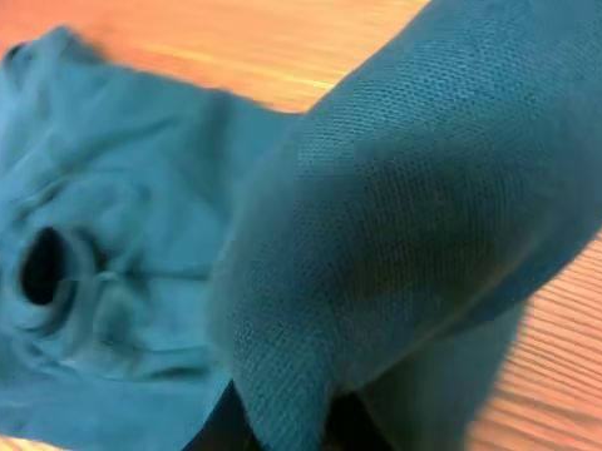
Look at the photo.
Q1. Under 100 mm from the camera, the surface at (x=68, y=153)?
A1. no

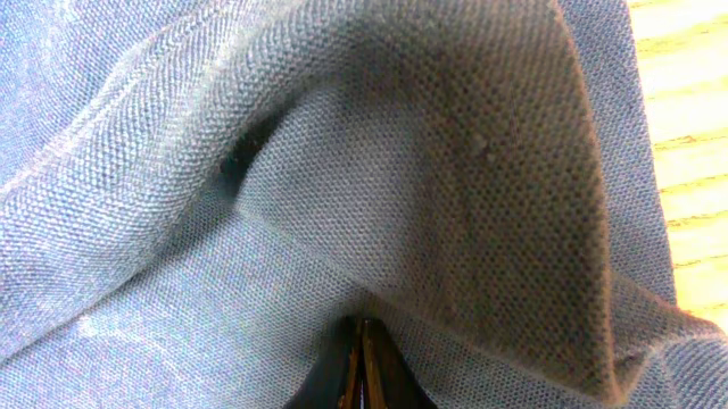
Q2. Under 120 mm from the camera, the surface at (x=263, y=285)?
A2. yes

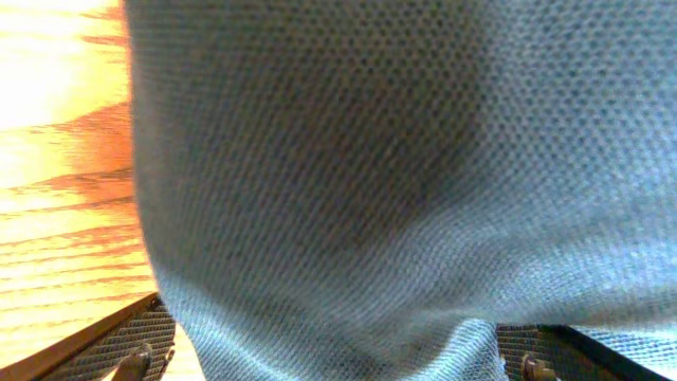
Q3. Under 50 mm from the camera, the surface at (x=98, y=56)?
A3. no

